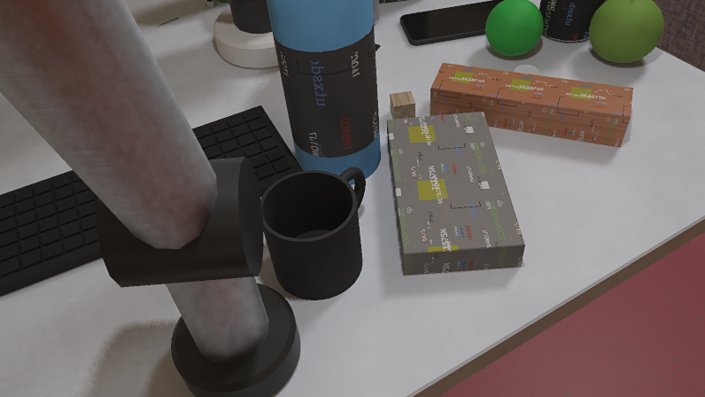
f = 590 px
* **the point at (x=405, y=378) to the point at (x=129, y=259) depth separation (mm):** 118
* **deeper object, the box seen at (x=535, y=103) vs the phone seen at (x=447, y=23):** phone
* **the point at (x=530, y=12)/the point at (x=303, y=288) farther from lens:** point at (x=530, y=12)
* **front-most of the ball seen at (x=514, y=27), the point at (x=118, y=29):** point at (x=118, y=29)
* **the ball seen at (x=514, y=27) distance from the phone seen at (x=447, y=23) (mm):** 120
